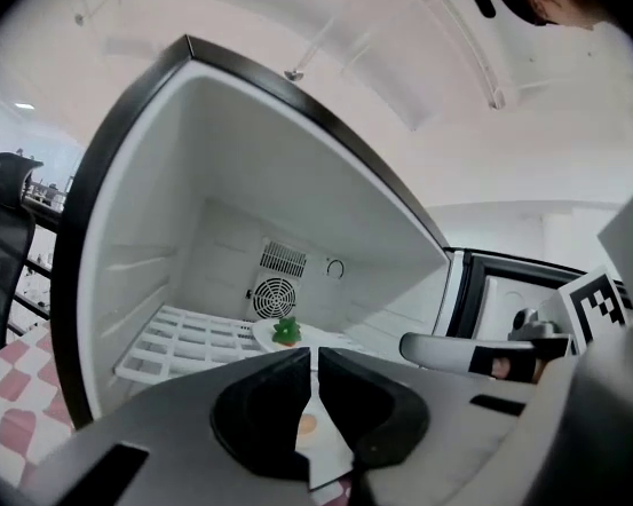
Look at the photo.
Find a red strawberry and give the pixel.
Not visible
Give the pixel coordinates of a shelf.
195,340
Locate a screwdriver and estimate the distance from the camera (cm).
Not in view
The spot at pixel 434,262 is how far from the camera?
25.2 centimetres
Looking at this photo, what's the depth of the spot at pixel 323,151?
11.3 centimetres
